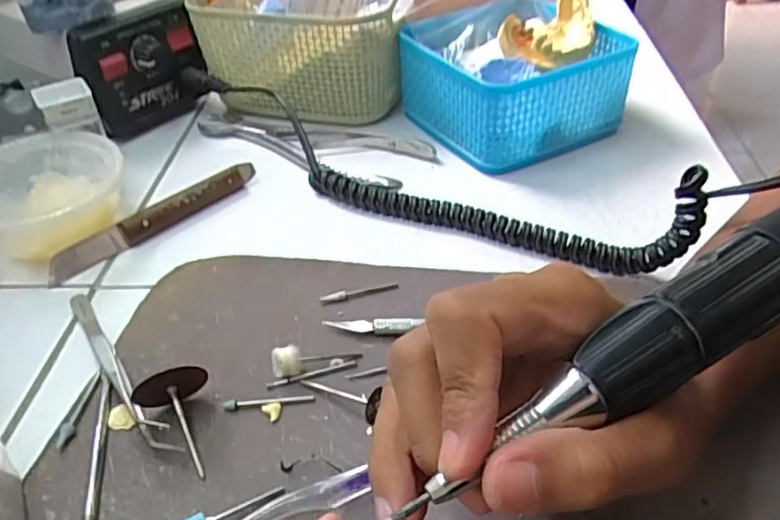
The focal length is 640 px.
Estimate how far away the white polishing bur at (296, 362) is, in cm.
31.2
